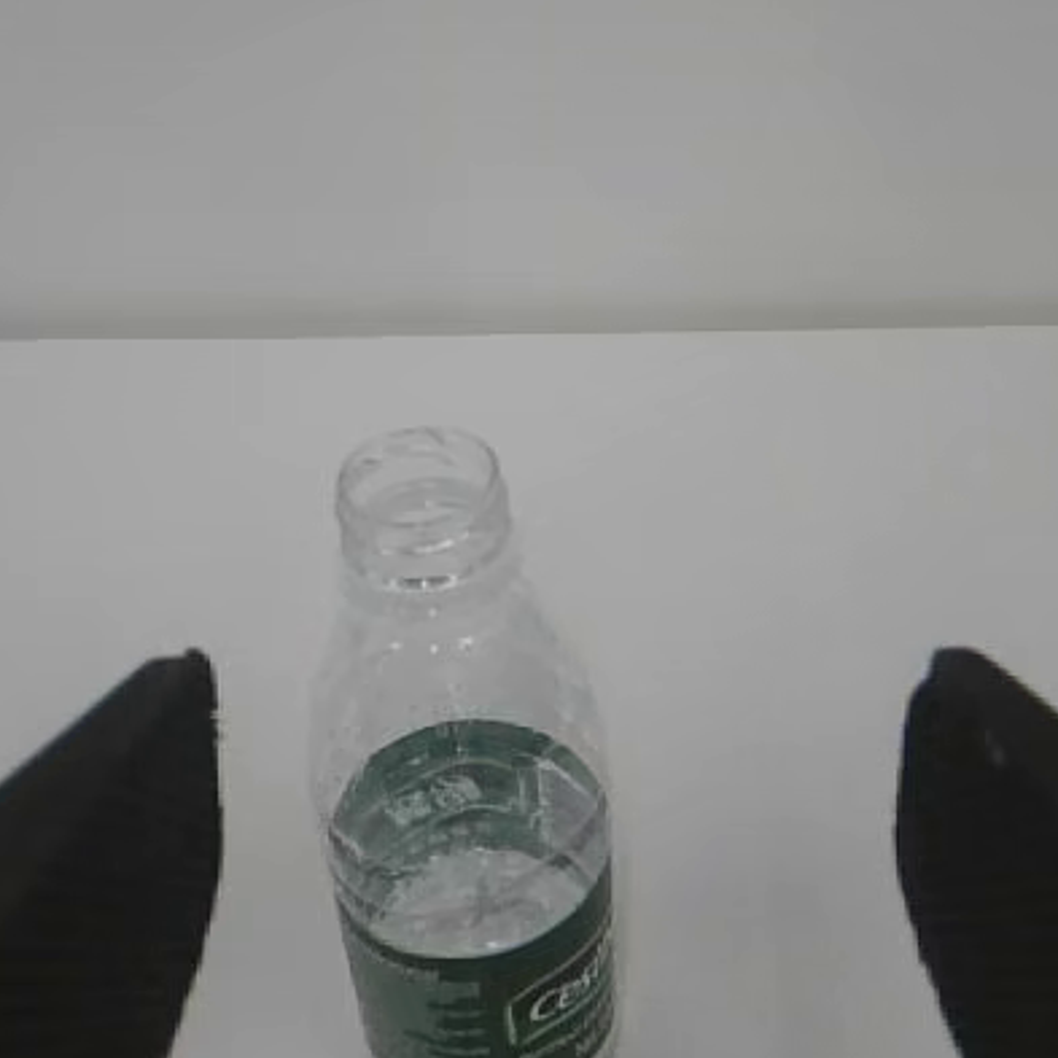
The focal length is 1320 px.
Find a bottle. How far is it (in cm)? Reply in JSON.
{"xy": [456, 725], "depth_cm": 23.9}
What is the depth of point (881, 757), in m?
0.376
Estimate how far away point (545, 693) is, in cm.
25.0
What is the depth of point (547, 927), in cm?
25.6
